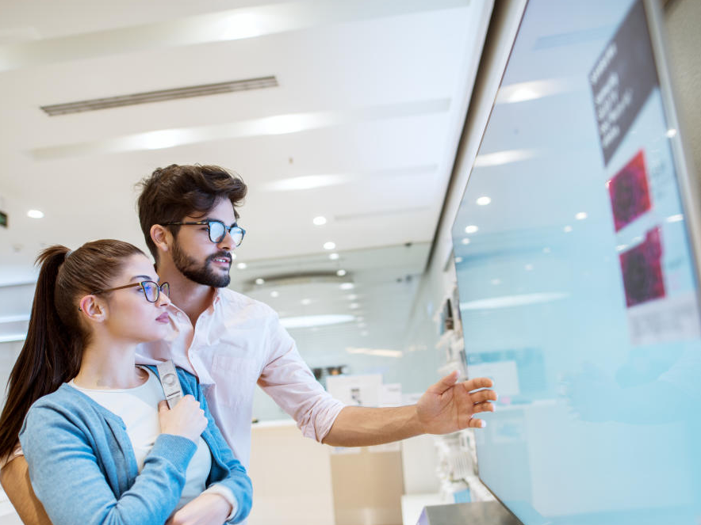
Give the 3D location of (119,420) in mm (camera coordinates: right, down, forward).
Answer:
(-490, 336, 1204)

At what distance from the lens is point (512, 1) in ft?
8.99

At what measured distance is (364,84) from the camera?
362cm

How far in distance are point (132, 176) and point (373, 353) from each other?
4.77 metres

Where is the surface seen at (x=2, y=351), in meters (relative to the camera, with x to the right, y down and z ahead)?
(-4.83, 1.23, 7.84)

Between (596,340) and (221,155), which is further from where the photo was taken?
(221,155)

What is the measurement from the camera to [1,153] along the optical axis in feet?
13.2

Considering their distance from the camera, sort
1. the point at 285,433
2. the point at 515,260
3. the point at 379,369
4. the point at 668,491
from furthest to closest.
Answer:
the point at 379,369 > the point at 285,433 > the point at 515,260 > the point at 668,491

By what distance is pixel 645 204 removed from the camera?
0.62m

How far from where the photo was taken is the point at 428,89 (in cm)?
374

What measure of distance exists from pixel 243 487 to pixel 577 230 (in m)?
0.93

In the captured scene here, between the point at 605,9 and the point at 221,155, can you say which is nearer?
the point at 605,9

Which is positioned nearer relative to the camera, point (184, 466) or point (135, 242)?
point (184, 466)

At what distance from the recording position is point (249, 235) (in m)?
6.64

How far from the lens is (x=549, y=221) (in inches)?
39.4

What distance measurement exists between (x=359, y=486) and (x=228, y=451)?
4160 millimetres

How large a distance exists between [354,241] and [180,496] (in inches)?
248

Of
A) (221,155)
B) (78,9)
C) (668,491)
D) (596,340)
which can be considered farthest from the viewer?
(221,155)

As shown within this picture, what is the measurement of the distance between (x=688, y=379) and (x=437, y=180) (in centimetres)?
489

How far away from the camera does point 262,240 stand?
689cm

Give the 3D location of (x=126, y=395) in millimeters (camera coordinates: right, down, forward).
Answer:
(-506, 301, 1285)

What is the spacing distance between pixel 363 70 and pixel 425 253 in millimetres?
4739

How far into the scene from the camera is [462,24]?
3.05m
